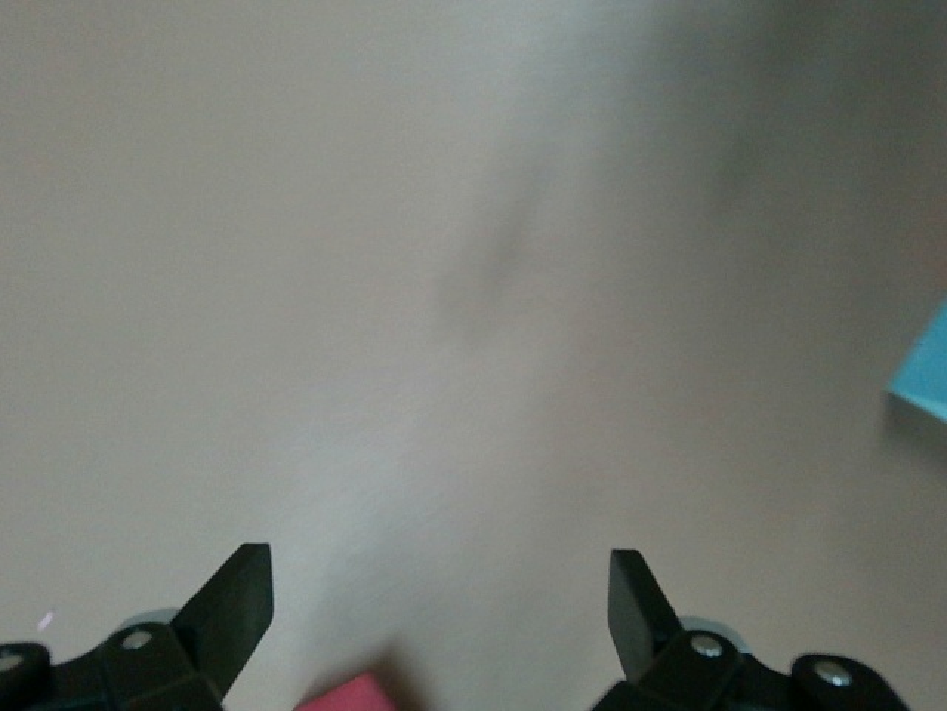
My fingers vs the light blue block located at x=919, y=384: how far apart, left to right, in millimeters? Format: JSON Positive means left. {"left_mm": -229}
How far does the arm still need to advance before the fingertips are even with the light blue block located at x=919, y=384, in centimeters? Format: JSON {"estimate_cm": 12.1}
